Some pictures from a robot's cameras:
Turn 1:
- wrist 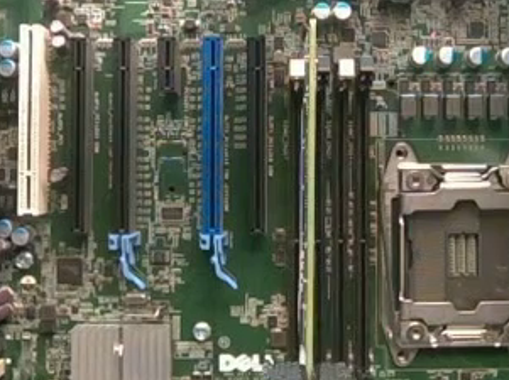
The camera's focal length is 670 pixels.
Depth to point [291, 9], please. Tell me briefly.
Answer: Looks like 30.8 centimetres.
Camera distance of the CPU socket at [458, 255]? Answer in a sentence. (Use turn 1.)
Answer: It's 30.9 centimetres away.
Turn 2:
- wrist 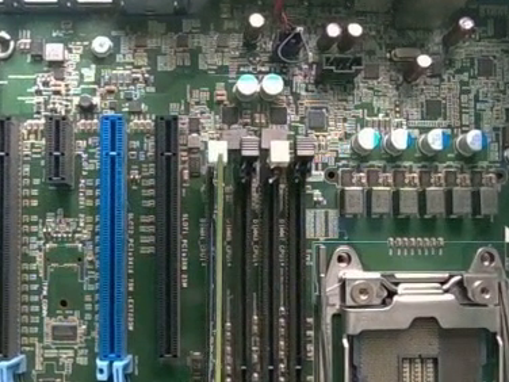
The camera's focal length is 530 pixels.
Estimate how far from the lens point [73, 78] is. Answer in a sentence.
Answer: It's 20.5 centimetres away.
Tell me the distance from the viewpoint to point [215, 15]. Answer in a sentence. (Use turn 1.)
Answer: I'd estimate 30.9 centimetres.
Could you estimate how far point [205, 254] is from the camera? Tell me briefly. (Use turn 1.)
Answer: Depth: 31.4 centimetres.
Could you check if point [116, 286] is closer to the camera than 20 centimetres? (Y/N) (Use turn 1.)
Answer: N
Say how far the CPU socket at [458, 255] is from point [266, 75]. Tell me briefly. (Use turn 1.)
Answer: Close to 12.2 centimetres.
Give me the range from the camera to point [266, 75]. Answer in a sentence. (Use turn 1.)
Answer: It's 30.5 centimetres away.
